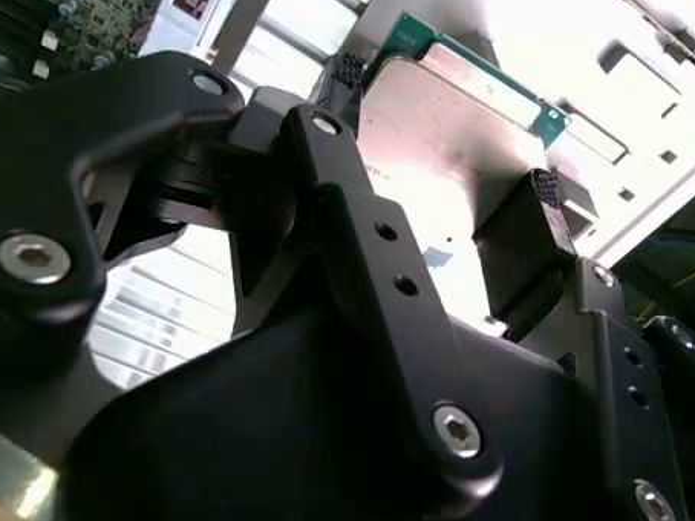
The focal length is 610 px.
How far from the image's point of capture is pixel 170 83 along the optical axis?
0.105m

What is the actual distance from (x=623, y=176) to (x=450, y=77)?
35.0 cm

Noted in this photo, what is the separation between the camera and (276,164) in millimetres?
114

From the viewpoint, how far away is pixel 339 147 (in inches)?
4.38

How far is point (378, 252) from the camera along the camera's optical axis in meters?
0.087

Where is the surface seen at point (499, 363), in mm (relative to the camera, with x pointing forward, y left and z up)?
(93, -24, -16)

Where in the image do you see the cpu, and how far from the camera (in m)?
(461,101), 0.143 m

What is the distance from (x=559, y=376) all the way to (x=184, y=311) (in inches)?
18.45

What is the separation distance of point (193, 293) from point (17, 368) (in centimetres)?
46.2

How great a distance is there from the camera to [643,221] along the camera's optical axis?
46.6 centimetres

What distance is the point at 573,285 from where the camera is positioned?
0.403 feet

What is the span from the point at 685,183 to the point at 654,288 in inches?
50.34

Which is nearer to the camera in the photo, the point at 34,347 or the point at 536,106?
the point at 34,347

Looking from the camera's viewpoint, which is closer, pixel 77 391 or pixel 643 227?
pixel 77 391

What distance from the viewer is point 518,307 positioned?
0.471 ft

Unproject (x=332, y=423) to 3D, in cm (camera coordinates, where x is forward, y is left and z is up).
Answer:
(7.1, 0.2, -1.9)

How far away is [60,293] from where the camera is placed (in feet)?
0.210

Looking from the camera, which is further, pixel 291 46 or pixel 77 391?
pixel 291 46
